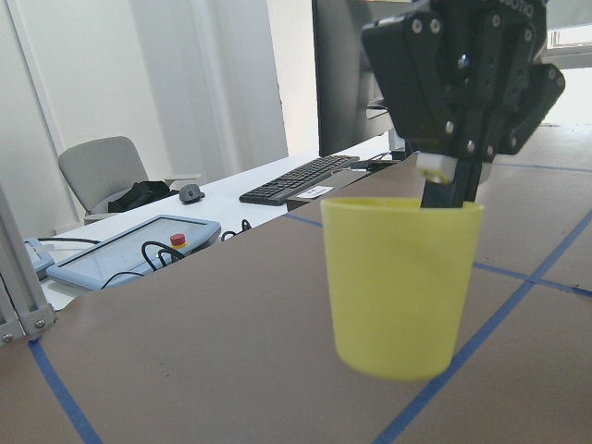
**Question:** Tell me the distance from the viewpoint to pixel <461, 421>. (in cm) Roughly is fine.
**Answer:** 30

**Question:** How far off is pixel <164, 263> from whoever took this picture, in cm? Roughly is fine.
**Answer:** 69

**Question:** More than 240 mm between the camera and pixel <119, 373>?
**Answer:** Yes

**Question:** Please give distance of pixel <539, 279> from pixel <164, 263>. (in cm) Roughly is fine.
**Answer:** 53

